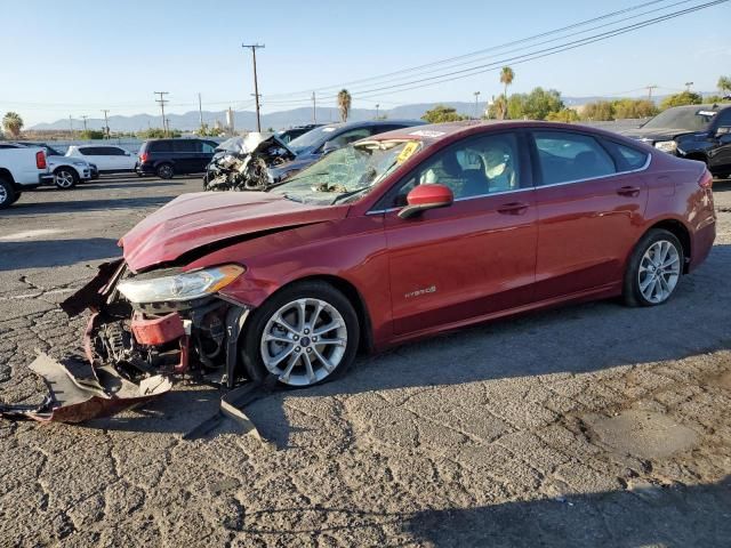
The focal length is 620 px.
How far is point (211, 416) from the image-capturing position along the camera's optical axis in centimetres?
356

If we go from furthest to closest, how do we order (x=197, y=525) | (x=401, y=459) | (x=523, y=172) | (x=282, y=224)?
(x=523, y=172)
(x=282, y=224)
(x=401, y=459)
(x=197, y=525)

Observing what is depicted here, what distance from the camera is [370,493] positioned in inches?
111

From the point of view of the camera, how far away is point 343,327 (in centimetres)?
395

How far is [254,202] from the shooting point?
176 inches

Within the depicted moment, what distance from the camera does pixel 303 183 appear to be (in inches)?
199

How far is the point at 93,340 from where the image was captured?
405cm

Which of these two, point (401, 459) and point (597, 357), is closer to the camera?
point (401, 459)

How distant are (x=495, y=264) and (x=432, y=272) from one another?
1.77ft

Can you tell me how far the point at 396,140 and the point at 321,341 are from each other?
5.57 ft

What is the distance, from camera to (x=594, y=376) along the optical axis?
4.06 meters

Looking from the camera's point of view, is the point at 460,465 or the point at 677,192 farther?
the point at 677,192

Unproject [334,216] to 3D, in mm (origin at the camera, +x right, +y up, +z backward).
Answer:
(-199, 366, -3955)

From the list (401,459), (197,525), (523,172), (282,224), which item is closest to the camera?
(197,525)

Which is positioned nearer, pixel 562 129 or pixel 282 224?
pixel 282 224

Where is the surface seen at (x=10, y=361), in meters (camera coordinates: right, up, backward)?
(-2.51, -0.62, -4.41)

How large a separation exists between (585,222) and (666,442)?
2.00m

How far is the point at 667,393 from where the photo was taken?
3.80 metres

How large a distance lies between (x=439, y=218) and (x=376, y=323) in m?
0.82

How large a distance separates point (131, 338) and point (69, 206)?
13.0 m

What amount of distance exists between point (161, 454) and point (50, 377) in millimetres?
1136

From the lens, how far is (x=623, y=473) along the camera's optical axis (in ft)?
9.75

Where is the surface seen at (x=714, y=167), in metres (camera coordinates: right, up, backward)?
(7.25, 2.22, -12.95)
